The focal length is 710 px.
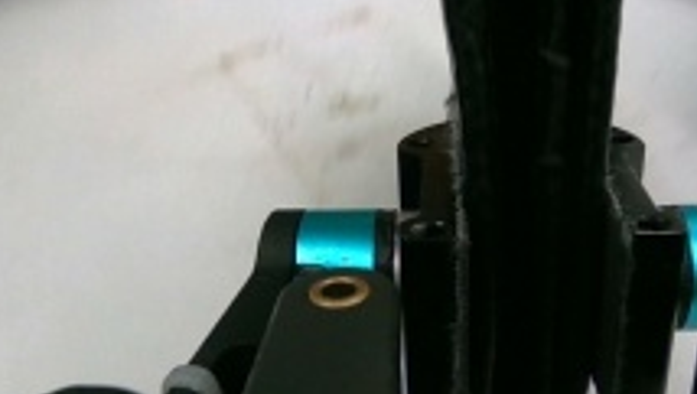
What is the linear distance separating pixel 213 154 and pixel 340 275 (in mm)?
213

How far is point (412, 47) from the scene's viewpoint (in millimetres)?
321

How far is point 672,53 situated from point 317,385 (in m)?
0.271

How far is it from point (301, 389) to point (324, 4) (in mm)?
327

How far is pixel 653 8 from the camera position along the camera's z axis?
31.1 cm

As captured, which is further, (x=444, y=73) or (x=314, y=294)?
(x=444, y=73)

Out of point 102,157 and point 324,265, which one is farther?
point 102,157

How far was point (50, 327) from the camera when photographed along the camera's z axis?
23.3 cm

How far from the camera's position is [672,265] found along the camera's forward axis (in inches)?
3.12

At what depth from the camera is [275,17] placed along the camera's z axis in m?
0.365

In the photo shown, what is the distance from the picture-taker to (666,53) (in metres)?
0.283

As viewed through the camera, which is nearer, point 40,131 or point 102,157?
point 102,157

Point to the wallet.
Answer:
(535,76)

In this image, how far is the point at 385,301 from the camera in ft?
0.246

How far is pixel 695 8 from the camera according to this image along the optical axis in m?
0.305

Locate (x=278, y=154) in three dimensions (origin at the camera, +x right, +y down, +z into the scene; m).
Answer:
(-0.025, -0.016, 0.278)

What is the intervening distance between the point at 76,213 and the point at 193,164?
44 millimetres

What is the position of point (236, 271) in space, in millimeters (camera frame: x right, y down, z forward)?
(-35, 24, 235)
